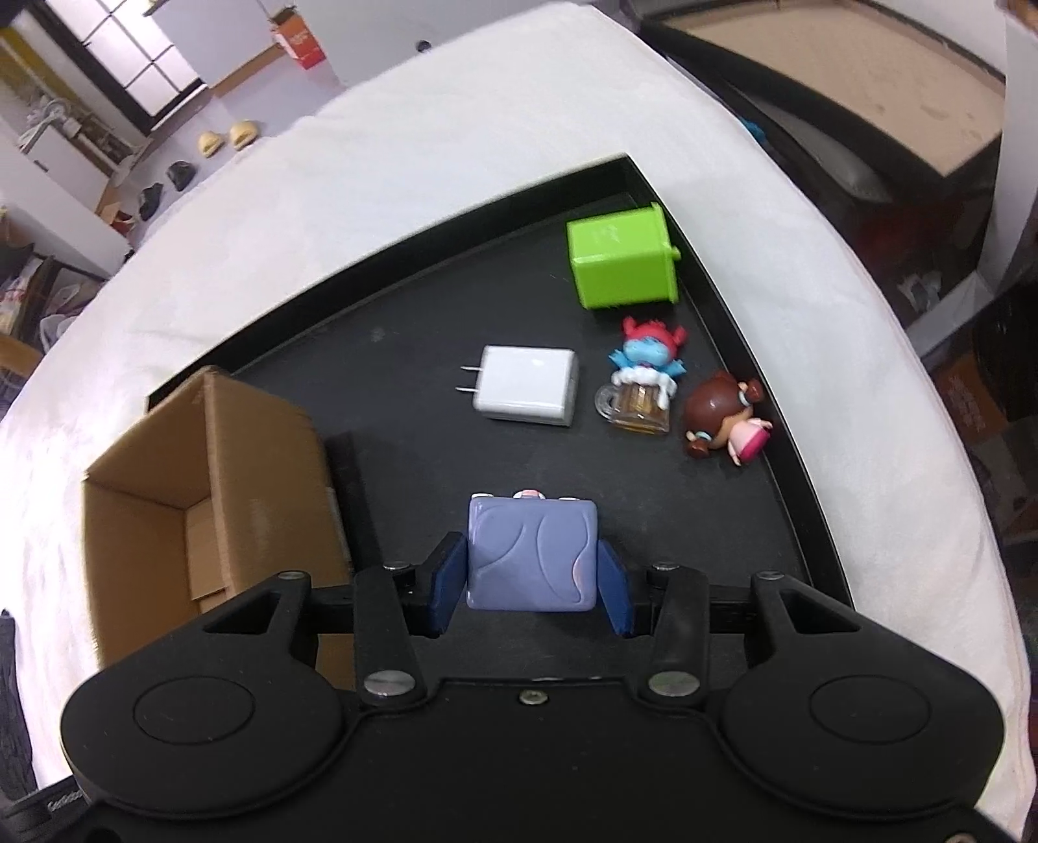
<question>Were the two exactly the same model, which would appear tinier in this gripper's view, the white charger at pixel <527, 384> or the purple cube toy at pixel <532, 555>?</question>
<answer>The white charger.</answer>
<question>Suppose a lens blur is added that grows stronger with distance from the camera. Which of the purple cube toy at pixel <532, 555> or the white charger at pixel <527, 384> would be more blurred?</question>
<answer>The white charger.</answer>
